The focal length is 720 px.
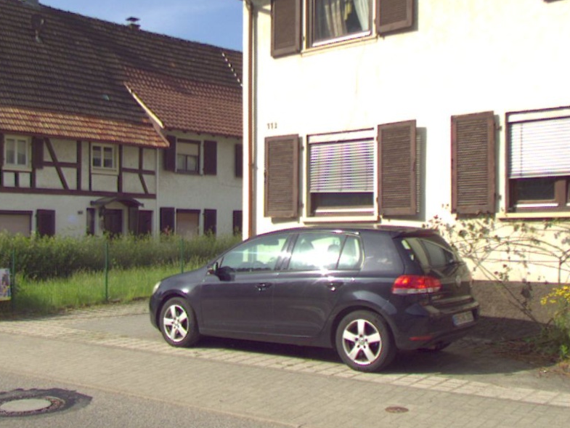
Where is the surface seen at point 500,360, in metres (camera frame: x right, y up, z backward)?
(2.33, -1.56, -8.23)

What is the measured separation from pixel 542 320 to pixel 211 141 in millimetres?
20342

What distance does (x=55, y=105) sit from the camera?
78.8 feet

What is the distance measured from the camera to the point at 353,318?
743cm

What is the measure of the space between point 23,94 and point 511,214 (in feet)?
61.2

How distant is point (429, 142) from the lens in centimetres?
1006

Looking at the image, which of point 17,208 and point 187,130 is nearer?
point 17,208

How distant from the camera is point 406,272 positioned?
7.32 metres

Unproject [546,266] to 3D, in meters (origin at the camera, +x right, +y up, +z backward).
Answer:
(3.10, -0.62, -9.13)

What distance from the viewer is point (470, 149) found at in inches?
381

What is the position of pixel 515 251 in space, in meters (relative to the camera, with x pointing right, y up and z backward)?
(2.81, -0.45, -9.35)

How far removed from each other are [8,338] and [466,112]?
698 cm

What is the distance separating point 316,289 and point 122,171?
18.5 metres

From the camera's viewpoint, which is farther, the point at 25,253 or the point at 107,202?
the point at 107,202

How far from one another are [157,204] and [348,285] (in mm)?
19343

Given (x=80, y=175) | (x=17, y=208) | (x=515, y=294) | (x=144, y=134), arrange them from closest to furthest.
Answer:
(x=515, y=294)
(x=17, y=208)
(x=80, y=175)
(x=144, y=134)

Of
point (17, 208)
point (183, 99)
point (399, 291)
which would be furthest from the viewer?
point (183, 99)

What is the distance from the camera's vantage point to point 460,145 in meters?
9.71

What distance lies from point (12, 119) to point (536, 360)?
18491mm

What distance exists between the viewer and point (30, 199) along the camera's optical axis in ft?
73.5

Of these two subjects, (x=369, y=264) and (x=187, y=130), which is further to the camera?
(x=187, y=130)

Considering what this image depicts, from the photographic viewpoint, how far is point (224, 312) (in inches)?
333

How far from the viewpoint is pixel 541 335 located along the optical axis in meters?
9.11
